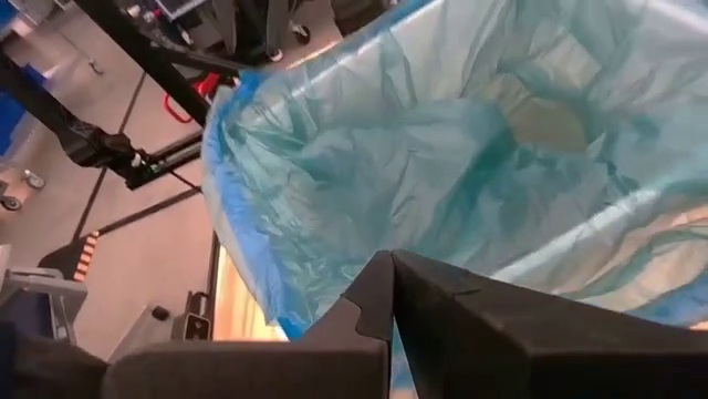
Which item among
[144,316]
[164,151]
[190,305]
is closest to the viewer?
[190,305]

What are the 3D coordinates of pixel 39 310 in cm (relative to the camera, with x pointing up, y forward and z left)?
(-33.9, 110.2, 98.4)

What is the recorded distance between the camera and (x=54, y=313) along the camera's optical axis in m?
1.136

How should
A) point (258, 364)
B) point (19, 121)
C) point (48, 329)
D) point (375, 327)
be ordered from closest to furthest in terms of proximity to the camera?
point (258, 364) < point (375, 327) < point (48, 329) < point (19, 121)

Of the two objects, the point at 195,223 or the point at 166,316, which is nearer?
the point at 166,316

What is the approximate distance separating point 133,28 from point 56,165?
3.497 metres

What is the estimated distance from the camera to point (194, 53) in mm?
636

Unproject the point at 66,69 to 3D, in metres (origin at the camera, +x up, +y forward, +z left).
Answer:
(1.471, 3.951, 3.221)

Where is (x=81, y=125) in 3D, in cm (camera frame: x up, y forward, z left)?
(16.1, 75.4, 58.4)

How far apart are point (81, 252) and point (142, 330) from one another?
3.546 feet

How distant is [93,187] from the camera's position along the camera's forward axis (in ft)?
8.717

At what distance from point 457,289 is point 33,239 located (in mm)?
3485

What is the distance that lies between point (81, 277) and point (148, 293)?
0.664 metres

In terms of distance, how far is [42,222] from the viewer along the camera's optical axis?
2.698 m

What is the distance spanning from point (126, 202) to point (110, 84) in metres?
2.061

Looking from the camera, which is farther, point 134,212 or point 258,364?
point 134,212

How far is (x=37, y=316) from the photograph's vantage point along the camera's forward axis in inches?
42.72

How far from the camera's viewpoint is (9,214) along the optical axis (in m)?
3.016

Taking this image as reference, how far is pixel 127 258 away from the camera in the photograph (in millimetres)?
1994

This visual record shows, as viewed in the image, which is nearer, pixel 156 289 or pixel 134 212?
pixel 156 289

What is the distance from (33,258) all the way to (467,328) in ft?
10.798

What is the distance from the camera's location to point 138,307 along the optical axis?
5.692ft

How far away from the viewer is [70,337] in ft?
3.820
